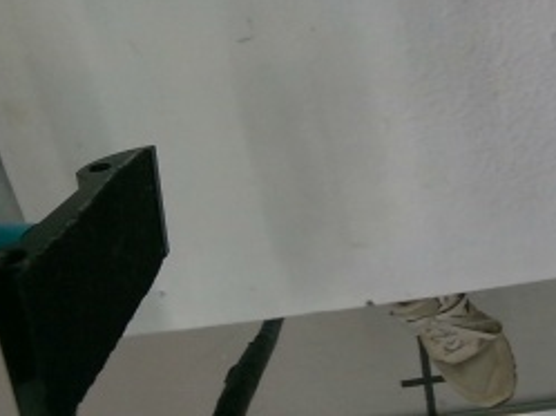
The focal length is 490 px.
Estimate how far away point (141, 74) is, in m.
0.160
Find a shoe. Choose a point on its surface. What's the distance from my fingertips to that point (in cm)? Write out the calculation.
Where the fingertips would meet: pixel (367, 184), depth ≈ 11.2 cm
Shoe: pixel (454, 338), depth ≈ 59.4 cm
Ahead = object depth - fingertip depth = 59.4 - 11.2 = 48.2 cm
Right of the fingertips ≈ 14.6 cm
Down from the fingertips ≈ 22.5 cm
Straight-line distance = √(ahead² + right² + down²) = √(48.2² + 14.6² + 22.5²) = 55.2 cm
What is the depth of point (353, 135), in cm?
16.3
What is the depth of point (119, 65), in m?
0.159
